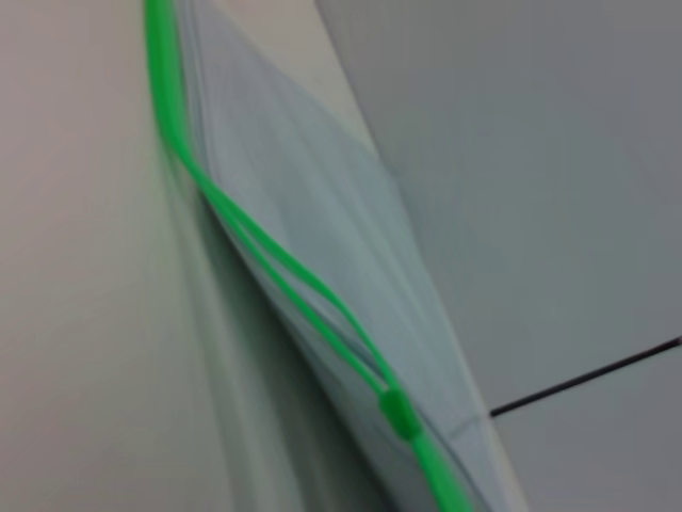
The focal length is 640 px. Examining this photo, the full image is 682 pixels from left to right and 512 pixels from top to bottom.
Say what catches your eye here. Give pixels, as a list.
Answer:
- slider (394, 409)

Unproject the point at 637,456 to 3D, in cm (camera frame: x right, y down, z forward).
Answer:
(16.9, 11.6, 38.0)

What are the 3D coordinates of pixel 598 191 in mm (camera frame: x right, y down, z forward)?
(153, -41, 399)

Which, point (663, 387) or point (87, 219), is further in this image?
point (663, 387)

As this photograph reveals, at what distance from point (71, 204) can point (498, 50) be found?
341 millimetres

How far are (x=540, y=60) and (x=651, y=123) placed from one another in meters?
0.083

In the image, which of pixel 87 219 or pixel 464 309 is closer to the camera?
pixel 87 219

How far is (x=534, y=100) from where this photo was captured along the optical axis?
1.391 ft

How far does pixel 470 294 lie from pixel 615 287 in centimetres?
9.3

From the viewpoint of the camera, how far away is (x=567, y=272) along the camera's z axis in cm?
40.7

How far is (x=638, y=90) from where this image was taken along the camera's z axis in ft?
1.271

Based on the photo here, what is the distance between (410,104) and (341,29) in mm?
92

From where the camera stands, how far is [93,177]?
0.186m

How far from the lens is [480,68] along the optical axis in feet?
1.465

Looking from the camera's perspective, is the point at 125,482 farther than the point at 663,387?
No

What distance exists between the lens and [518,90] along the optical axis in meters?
0.430

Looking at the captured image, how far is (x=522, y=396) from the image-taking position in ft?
1.370

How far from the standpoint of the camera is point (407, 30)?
0.479 meters
